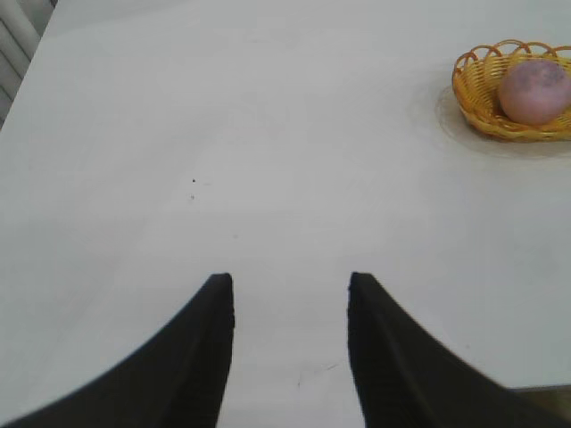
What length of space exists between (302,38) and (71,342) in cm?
39.5

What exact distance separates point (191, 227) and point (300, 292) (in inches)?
4.24

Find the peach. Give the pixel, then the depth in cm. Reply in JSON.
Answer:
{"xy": [534, 92], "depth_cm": 41.3}

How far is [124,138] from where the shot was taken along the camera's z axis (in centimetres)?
44.4

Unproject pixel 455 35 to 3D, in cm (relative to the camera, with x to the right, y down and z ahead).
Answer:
(19.3, -19.6, 54.5)

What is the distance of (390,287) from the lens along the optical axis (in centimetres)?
35.6

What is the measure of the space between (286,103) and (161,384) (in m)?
0.424

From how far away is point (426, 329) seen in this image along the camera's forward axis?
33.6cm

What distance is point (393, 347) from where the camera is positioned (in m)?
0.085

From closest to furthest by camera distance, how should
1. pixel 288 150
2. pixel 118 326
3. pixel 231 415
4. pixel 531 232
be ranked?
pixel 231 415
pixel 118 326
pixel 531 232
pixel 288 150

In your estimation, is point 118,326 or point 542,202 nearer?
point 118,326

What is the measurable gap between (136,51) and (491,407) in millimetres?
535

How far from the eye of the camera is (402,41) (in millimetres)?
537

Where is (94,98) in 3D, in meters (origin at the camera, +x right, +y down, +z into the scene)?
(-0.202, -0.107, 0.476)

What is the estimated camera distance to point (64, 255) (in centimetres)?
37.1

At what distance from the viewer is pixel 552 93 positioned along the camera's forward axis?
1.341ft

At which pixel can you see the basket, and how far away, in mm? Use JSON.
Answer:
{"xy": [473, 97], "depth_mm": 451}

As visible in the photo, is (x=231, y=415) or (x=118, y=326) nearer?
(x=231, y=415)

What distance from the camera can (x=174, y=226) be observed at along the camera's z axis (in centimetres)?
38.7
